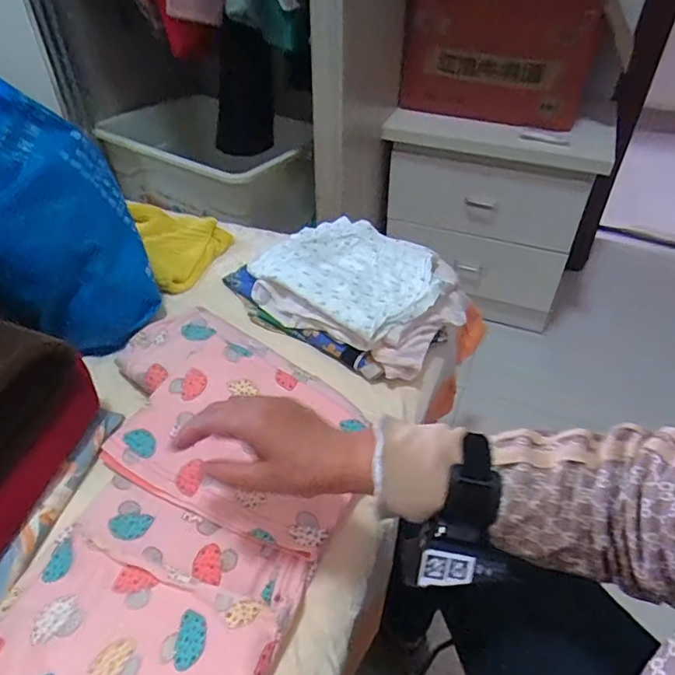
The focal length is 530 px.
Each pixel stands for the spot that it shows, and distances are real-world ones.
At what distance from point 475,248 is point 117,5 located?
925mm

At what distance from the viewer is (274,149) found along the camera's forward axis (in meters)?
1.28

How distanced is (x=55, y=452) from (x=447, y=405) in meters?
0.54

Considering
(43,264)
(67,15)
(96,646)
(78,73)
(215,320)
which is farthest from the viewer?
(78,73)

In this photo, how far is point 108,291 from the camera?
23.61 inches

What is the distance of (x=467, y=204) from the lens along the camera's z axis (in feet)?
3.94

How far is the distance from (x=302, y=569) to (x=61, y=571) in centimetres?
19.8

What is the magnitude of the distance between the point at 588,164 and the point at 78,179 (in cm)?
95.2

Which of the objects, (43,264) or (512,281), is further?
(512,281)

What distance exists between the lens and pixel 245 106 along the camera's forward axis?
120.0cm

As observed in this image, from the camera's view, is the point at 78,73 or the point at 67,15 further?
the point at 78,73

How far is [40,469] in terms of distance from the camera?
18.63 inches

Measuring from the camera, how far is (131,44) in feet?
3.75

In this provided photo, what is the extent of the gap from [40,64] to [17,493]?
1016 mm

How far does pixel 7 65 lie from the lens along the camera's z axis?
3.611ft

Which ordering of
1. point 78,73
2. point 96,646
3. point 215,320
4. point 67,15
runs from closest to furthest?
point 96,646
point 215,320
point 67,15
point 78,73

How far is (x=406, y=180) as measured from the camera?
1.22 meters

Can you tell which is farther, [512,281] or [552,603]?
[512,281]

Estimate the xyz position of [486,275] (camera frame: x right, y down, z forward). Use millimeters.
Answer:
(375, -156, 1335)

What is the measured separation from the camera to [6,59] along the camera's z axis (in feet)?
3.57

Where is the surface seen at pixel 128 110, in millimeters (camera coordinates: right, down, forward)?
(-506, -549, 1286)

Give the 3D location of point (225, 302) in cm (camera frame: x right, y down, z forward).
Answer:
(-14.5, -4.6, 69.2)

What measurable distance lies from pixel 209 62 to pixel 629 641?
118.3 cm
